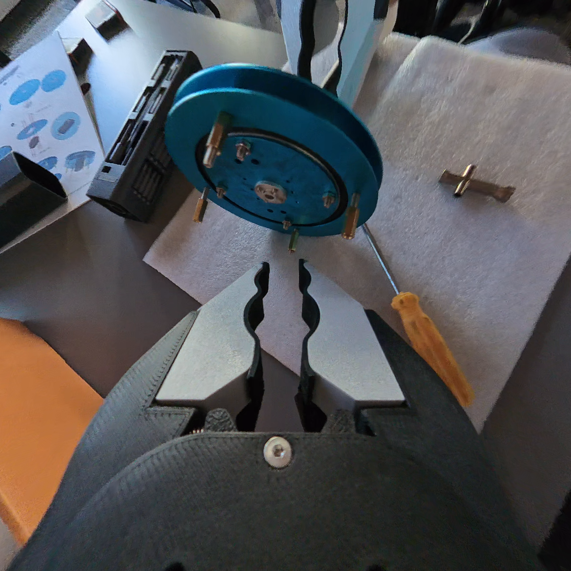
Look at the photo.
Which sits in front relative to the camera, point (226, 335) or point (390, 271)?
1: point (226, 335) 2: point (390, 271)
1
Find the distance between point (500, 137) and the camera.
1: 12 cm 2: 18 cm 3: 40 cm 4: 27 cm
2
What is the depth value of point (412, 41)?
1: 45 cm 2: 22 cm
2
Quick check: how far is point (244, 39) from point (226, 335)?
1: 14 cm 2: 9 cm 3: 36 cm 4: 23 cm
3
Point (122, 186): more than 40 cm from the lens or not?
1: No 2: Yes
1
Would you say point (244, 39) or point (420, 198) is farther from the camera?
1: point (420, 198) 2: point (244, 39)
2
